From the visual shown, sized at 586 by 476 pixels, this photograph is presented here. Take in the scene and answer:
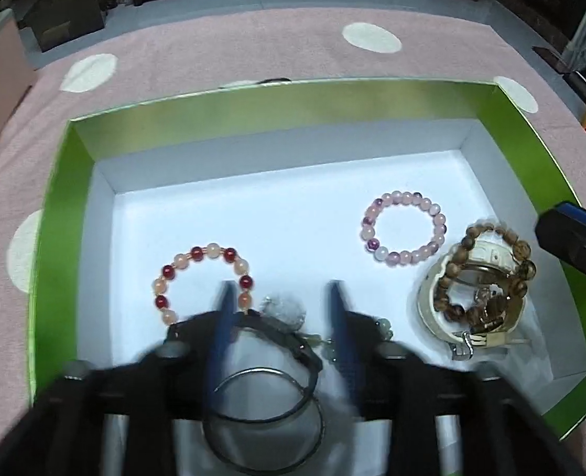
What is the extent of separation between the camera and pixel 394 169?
0.220m

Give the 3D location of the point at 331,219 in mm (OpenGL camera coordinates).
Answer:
(24, 11, -199)

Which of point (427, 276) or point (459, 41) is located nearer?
point (427, 276)

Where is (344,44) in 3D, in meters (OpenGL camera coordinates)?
(0.058, 0.207, -0.300)

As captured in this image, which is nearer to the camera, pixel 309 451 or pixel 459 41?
pixel 309 451

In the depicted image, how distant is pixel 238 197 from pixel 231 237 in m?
0.028

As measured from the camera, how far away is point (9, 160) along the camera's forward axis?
204mm

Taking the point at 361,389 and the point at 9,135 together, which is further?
the point at 9,135

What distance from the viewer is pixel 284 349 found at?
0.163 meters

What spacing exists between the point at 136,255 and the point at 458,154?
0.818 ft

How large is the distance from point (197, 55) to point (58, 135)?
0.157 m

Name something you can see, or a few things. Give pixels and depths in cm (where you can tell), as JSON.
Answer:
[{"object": "pale pendant", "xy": [283, 307], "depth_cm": 16.8}, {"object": "green box", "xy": [61, 211], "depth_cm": 12.1}, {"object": "pink bead bracelet", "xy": [425, 250]}]

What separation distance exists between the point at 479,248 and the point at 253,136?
5.59 inches

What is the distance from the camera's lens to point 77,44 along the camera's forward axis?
1015 mm

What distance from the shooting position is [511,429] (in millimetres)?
53

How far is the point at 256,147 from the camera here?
18.5 centimetres

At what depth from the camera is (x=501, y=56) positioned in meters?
0.342

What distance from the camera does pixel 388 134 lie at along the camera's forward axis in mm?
200
